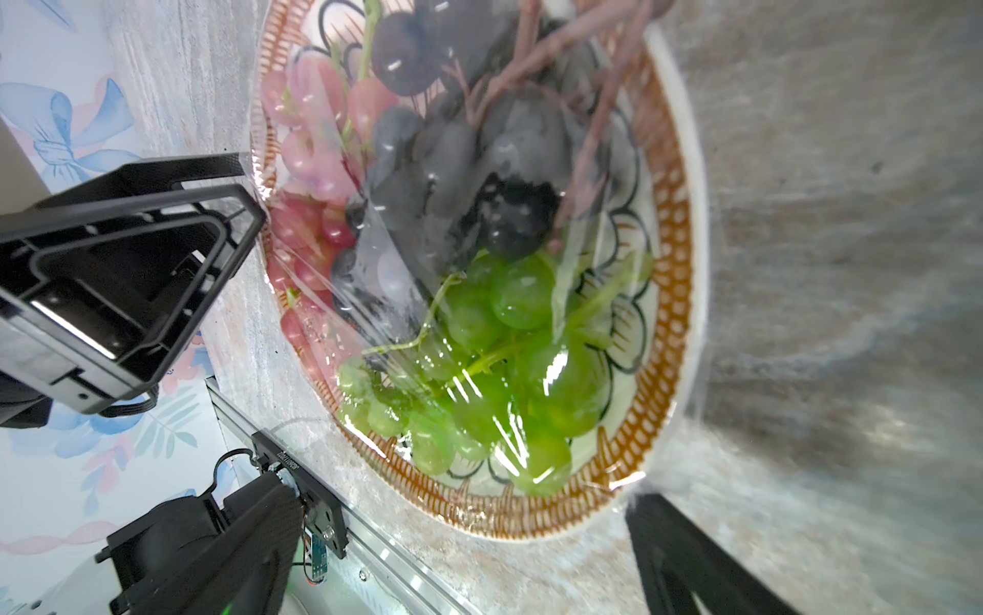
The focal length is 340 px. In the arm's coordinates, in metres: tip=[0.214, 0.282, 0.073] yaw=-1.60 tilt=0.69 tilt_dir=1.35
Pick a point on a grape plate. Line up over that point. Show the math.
Grape plate: at (679, 228)
Where the gripper would land: (508, 465)
Error right in the image ≈ 0.033 m
Error up in the image ≈ 0.070 m
Image right, in the arm's axes = (cos(yaw), sin(yaw)) = (cos(-1.60), sin(-1.60)) = (-0.029, -1.000)
Image up, in the arm's axes = (-sin(yaw), cos(yaw)) = (1.000, -0.029)
Move = error right × image right + error up × image up = 0.033 × (-0.029, -1.000) + 0.070 × (1.000, -0.029) = (0.069, -0.035) m
Target = tip + move = (0.214, 0.282) + (0.069, -0.035) = (0.283, 0.247) m
Length of the move = √(0.069² + (-0.035)²) = 0.077 m
Lined up before moving (within 0.02 m)? 0.077 ≥ 0.02, so no
